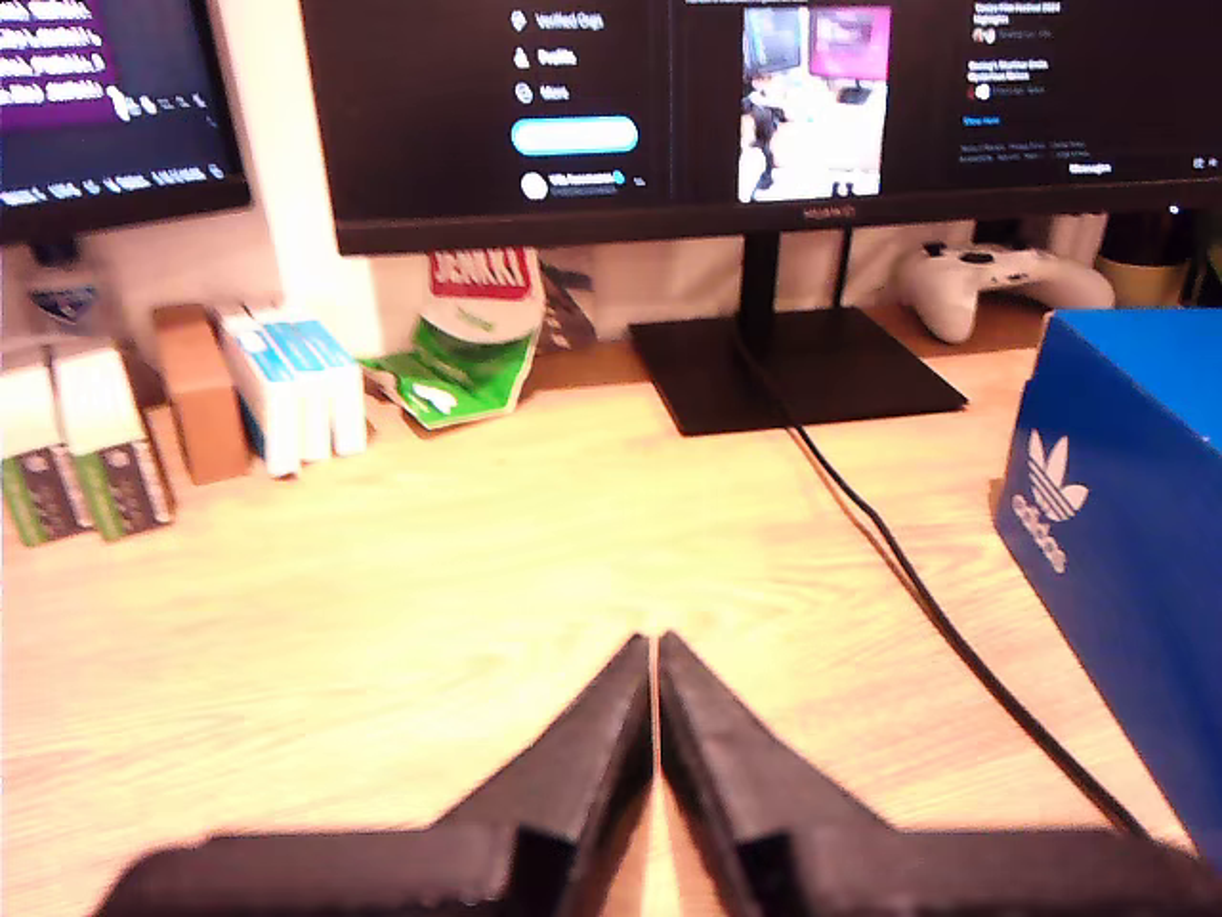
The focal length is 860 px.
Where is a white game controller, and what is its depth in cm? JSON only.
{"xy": [940, 281], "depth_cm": 64.8}
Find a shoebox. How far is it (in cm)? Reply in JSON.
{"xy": [1110, 507], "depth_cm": 32.2}
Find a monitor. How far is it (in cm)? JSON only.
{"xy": [117, 128], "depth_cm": 44.2}
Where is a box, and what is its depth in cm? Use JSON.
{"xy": [197, 377], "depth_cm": 46.1}
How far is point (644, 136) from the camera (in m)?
0.468
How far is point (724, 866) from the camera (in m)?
0.080
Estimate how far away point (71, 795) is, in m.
0.286
